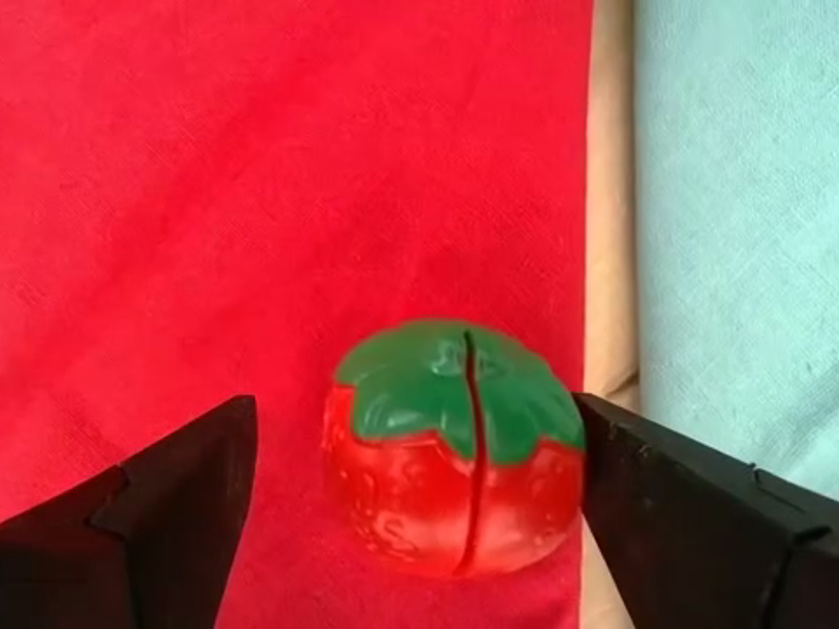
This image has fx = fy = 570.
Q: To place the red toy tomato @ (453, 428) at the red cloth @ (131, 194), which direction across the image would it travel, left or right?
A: left
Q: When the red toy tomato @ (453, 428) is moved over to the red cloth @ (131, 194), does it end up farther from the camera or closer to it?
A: farther
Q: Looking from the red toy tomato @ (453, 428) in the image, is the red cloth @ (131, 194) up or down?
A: up
